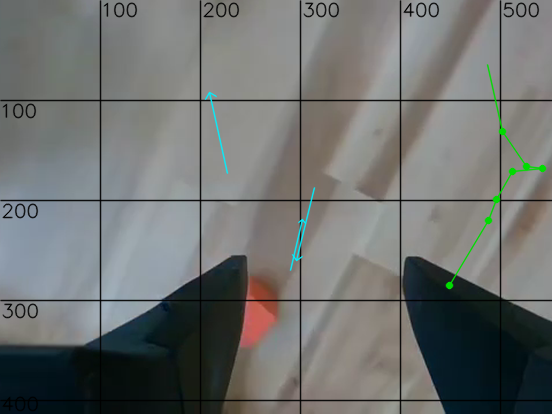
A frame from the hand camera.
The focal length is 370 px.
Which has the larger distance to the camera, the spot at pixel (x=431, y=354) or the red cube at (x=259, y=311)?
The red cube at (x=259, y=311).
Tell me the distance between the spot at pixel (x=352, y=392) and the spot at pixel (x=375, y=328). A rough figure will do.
2 in.
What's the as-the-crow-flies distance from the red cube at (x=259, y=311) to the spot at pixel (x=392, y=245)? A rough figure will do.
4 in.
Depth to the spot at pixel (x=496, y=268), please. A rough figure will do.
10 in.
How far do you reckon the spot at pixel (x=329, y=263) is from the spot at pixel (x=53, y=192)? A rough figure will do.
8 in.
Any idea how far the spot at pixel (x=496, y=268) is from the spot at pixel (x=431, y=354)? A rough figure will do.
8 in.
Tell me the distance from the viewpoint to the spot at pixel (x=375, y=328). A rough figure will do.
10 in.
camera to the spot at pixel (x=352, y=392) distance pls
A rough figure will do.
11 in.
